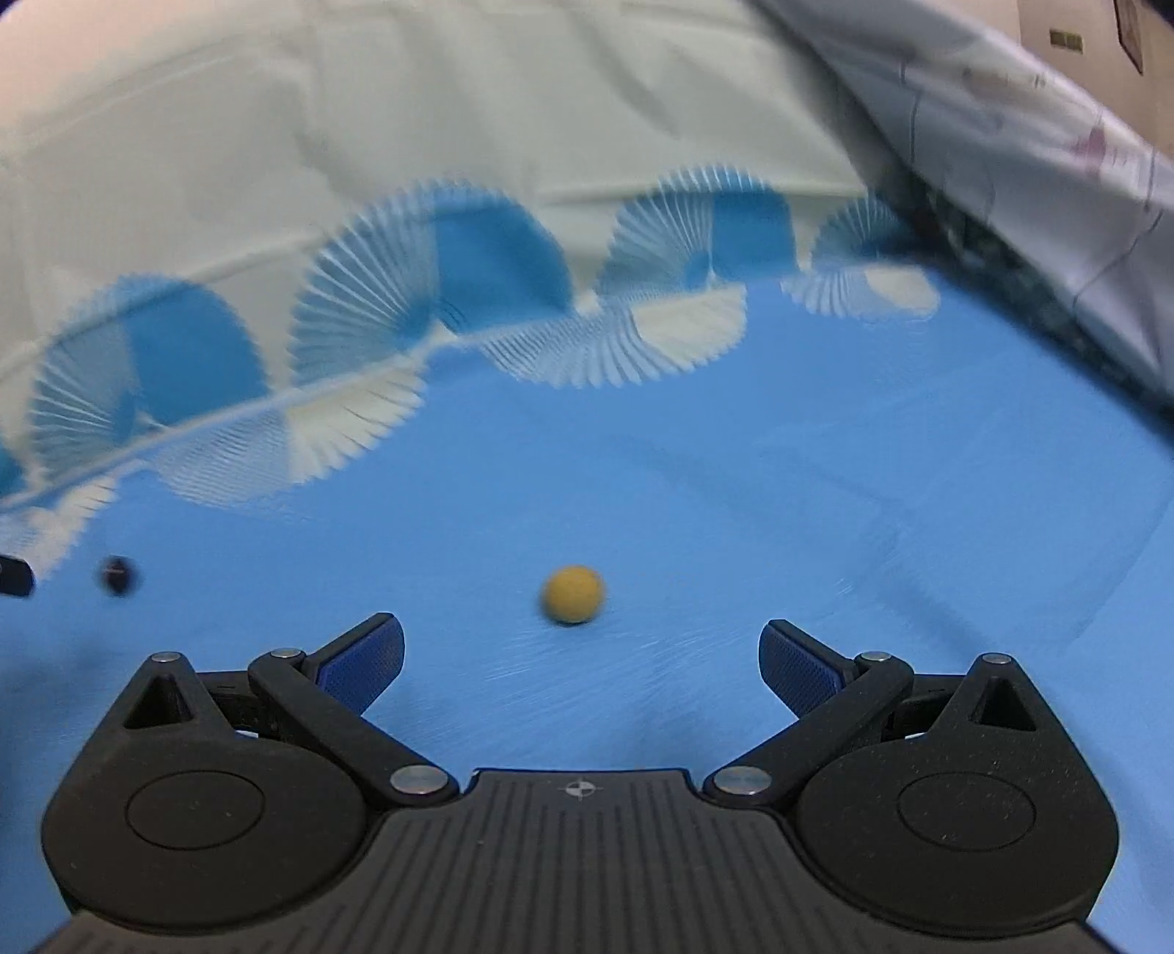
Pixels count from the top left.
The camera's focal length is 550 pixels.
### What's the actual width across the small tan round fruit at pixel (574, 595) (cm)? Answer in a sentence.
A gripper closing on the small tan round fruit at pixel (574, 595) needs an opening of about 3.0 centimetres.

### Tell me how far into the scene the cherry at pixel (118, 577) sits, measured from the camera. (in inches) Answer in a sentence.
The range from the camera to the cherry at pixel (118, 577) is 10.4 inches.

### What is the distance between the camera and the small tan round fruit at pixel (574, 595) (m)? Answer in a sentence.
Seen from the camera, the small tan round fruit at pixel (574, 595) lies at a depth of 0.237 metres.

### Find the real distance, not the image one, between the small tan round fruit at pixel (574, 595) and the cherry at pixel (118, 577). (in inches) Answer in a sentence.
In the real scene, the small tan round fruit at pixel (574, 595) and the cherry at pixel (118, 577) are separated by 12.1 inches, point to point.

